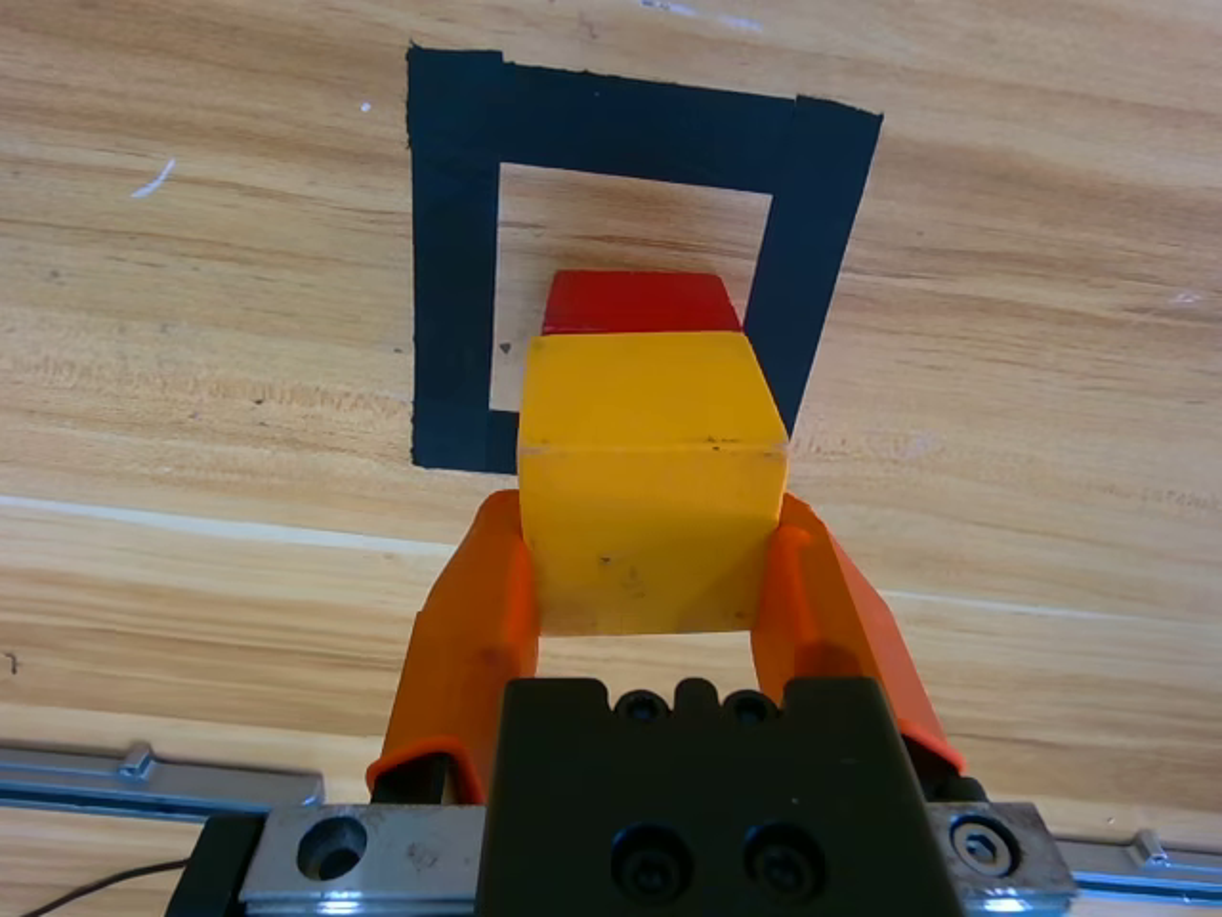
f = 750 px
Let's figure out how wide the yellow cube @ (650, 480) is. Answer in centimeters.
4.2 centimeters
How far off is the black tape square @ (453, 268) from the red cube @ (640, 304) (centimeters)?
5.0 centimeters
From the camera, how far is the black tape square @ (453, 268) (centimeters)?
18.0 centimeters
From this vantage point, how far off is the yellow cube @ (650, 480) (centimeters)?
11.8 centimeters
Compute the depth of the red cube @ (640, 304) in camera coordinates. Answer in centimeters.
16.0 centimeters
